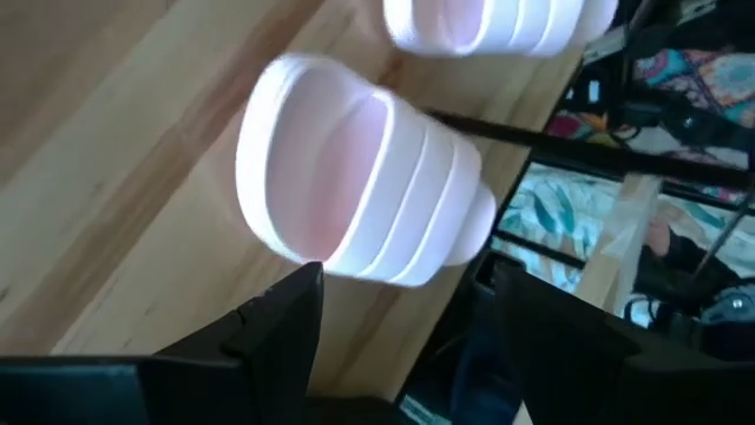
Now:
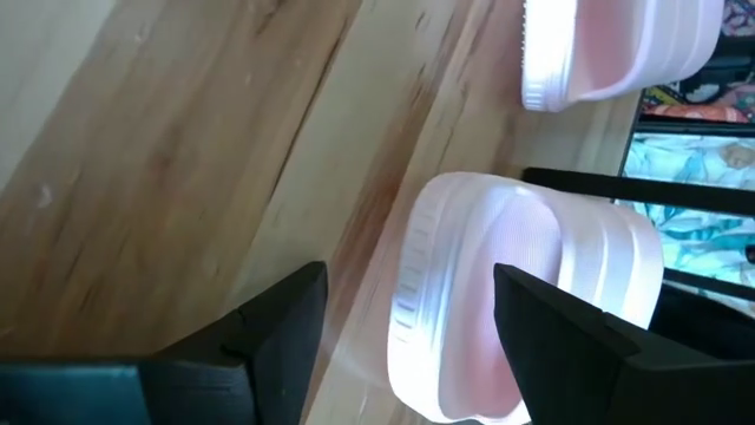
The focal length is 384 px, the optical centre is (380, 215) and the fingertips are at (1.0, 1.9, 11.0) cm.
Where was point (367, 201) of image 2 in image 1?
[242, 60]
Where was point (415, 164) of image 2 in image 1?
[296, 48]
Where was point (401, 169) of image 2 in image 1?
[282, 45]
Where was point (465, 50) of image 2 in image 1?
out of view
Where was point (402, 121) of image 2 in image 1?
[288, 11]
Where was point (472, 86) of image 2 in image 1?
[357, 15]
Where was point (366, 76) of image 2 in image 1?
out of view
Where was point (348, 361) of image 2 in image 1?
[209, 179]
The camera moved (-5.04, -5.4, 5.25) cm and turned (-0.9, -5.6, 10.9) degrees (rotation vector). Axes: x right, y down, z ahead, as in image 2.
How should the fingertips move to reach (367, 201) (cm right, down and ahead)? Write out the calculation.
Match in image 1: (242, 60)
Lens distortion: small
Corrected for the turn = (242, 60) rotated by (0.9, 5.6, -10.9) degrees = (256, 83)
Disparity in y = 83 - 201 = -118 px
Pixels from centre = 83 - 215 = -132 px
Depth = (focal length · move down - pixels from centre · move ahead) / disparity = (384 · (-5.4) - (-132) · 5.25) / (-118) = (-2073.6 - (-693)) / (-118) = -1380.6 / (-118) = 11.7 cm
Right of the camera = (x - centre x) · depth / focal length = (367 - 380) · 11.7 / 384 = -0.4 cm
Down from the camera = (y - centre y) · depth / focal length = (201 - 215) · 11.7 / 384 = -0.4 cm
From the fingertips = (right, down, depth) - fingertips = (-0.4, -0.4, 11.7) - (1.0, 1.9, 11.0) = (-1.4, -2.3, 0.7) cm
If I closed now, would that point be between the fingertips? no
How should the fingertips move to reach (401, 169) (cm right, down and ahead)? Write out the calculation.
Match in image 1: (282, 45)
Lens distortion: small
Corrected for the turn = (282, 45) rotated by (0.9, 5.6, -10.9) degrees = (290, 60)
Disparity in x = 290 - 401 = -111 px
Pixels from centre = 290 - 380 = -90 px
Depth = (focal length · move right - pixels from centre · move ahead) / disparity = (384 · (-5.04) - (-90) · 5.25) / (-111) = (-1935.36 - (-472.5)) / (-111) = -1462.86 / (-111) = 13.2 cm
Right of the camera = (x - centre x) · depth / focal length = (401 - 380) · 13.2 / 384 = 0.7 cm
Down from the camera = (y - centre y) · depth / focal length = (169 - 215) · 13.2 / 384 = -1.6 cm
From the fingertips = (right, down, depth) - fingertips = (0.7, -1.6, 13.2) - (1.0, 1.9, 11.0) = (-0.3, -3.5, 2.2) cm
If I closed now, would that point be between the fingertips? no
